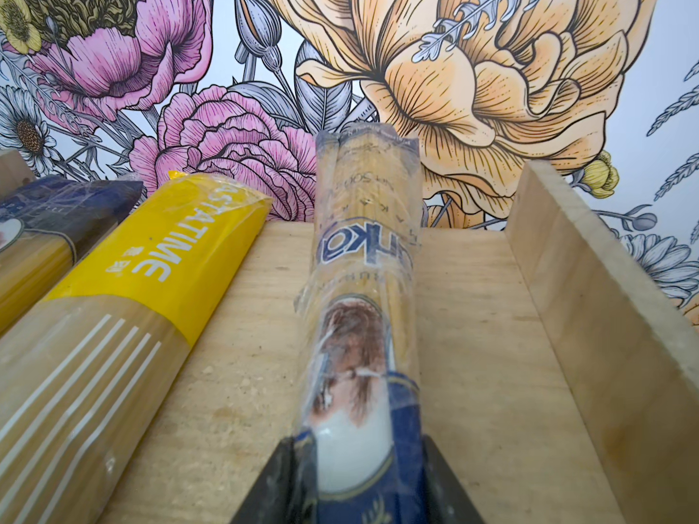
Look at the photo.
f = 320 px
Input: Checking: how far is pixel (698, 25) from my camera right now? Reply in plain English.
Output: The scene depth at pixel (698, 25) is 0.254 m.
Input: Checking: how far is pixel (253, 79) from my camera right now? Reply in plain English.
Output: The scene depth at pixel (253, 79) is 0.364 m.
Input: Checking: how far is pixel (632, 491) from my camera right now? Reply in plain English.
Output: The scene depth at pixel (632, 491) is 0.104 m.
